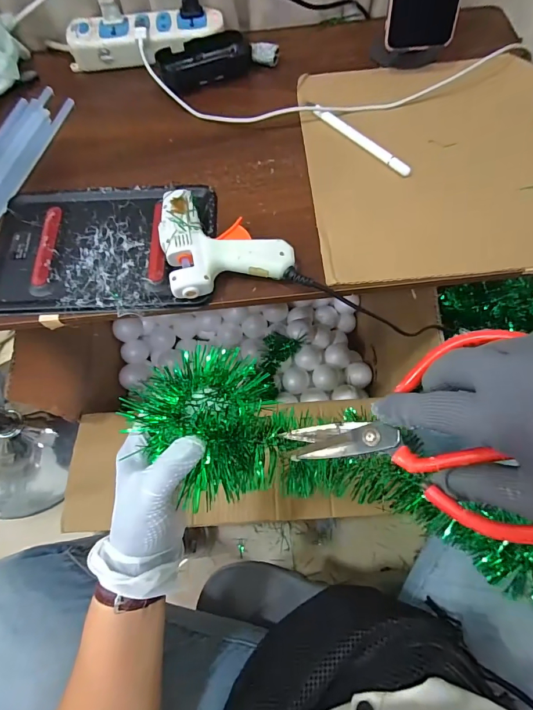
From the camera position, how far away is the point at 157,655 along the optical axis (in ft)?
0.92

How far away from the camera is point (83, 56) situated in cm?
44.8

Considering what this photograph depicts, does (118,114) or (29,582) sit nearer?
(29,582)

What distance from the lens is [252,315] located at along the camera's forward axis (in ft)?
2.74

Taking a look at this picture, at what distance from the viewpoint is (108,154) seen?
414 mm

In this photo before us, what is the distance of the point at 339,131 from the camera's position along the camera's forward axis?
396mm

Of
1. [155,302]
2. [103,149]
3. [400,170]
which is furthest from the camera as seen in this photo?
[103,149]

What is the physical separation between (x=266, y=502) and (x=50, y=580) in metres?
0.28

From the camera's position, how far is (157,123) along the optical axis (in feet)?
1.41

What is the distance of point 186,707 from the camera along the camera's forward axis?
0.33 m

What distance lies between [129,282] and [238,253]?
0.358ft

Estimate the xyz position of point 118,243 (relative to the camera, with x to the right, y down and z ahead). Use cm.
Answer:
(-14.6, -11.0, 36.2)

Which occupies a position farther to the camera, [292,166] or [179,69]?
[179,69]

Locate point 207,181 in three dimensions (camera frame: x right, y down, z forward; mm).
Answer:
(-63, -184, 389)

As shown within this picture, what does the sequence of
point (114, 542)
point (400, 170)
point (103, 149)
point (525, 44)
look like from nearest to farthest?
point (114, 542)
point (400, 170)
point (103, 149)
point (525, 44)

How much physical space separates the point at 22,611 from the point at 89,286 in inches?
11.51

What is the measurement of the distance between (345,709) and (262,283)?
1.133 feet

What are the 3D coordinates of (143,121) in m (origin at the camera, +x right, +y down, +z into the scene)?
(-0.144, -0.274, 0.431)

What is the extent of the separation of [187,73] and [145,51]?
0.05 metres

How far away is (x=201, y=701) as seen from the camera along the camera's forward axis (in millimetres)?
339

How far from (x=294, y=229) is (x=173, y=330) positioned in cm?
54.0

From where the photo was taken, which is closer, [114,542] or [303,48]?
[114,542]

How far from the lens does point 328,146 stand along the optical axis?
0.39 metres
